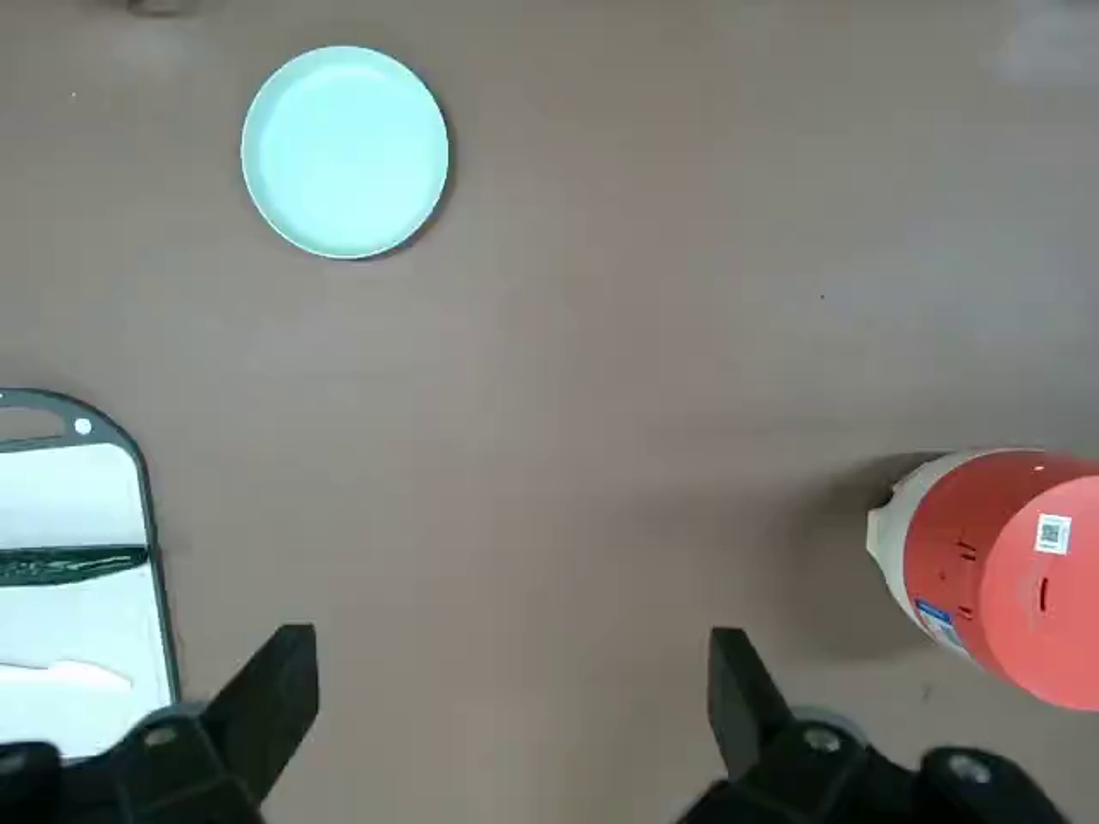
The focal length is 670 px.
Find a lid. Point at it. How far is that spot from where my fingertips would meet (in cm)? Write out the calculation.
Where the fingertips would meet: at (517, 637), depth ≈ 15.6 cm
Lid: at (1039, 584), depth ≈ 44.6 cm
Ahead = object depth - fingertip depth = 44.6 - 15.6 = 29.0 cm
Right of the fingertips ≈ 33.7 cm
Down from the fingertips ≈ 6.0 cm
Total distance = sqrt(ahead^2 + right^2 + down^2) = sqrt(29.0^2 + 33.7^2 + 6.0^2) = 44.9 cm
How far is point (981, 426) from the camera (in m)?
0.62
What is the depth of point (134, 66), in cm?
60.1
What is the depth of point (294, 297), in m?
0.61
